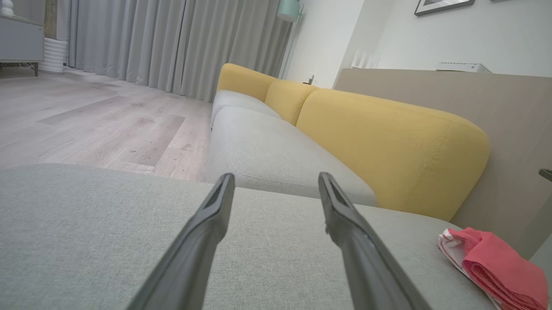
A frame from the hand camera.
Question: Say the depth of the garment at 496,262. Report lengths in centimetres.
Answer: Its depth is about 30.5 centimeters.

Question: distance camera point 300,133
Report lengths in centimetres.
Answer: It's roughly 124.3 centimeters from the lens.

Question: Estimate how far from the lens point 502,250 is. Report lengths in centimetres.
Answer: I'd say 33.2 centimeters.

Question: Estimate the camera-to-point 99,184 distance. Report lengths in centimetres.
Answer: Estimated at 30.3 centimeters.

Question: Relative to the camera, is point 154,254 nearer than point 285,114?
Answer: Yep

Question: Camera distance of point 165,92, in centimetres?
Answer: Point 165,92 sits about 309.2 centimeters away.

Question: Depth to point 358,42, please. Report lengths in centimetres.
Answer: Estimated at 174.9 centimeters.

